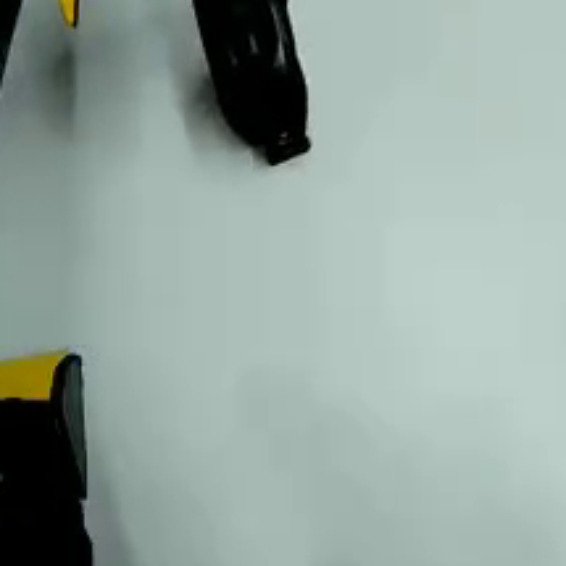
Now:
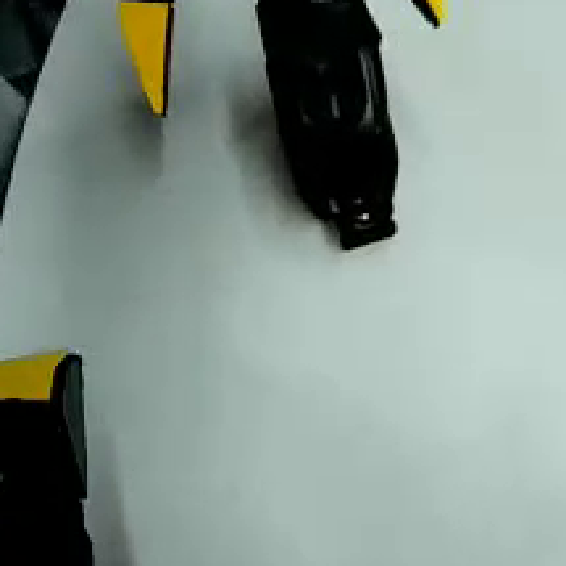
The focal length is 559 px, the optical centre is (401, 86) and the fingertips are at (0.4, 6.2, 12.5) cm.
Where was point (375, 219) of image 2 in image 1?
[292, 137]
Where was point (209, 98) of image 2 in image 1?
[157, 80]
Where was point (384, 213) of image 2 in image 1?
[302, 135]
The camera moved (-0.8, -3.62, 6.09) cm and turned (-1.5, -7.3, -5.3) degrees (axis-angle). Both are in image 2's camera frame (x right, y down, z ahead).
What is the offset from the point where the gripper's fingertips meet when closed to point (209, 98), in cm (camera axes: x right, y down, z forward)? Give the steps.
In image 1: (157, 80)
Lens distortion: too large to triangulate
Estimated depth ≈ 30.5 cm
Right of the camera ≈ -11.0 cm
Down from the camera ≈ 0.7 cm
Offset = (right, down, depth) − fingertips = (-11.0, 0.7, 30.5) − (0.4, 6.2, 12.5) = (-11.4, -5.5, 18.0) cm
Between the fingers? no
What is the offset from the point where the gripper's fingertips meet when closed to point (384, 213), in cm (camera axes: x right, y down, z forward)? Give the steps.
In image 1: (302, 135)
Lens distortion: small
Without the rotation = (302, 135) rotated by (1.5, 7.3, 5.3) degrees = (371, 114)
Parallax in y = 114 − 213 = -99 px
Pixels from centre = 114 − 86 = 28 px
Depth = (focal length × move down − pixels from centre × move ahead) / parallax = (559 × (-3.62) − 28 × 6.09) / (-99) = (-2023.58 − 170.52) / (-99) = -2194.1 / (-99) = 22.2 cm
Right of the camera = (x − centre x) × depth / focal length = (384 − 401) × 22.2 / 559 = -0.7 cm
Down from the camera = (y − centre y) × depth / focal length = (213 − 86) × 22.2 / 559 = 5.0 cm
Offset = (right, down, depth) − fingertips = (-0.7, 5.0, 22.2) − (0.4, 6.2, 12.5) = (-1.1, -1.2, 9.7) cm
Between the fingers? no
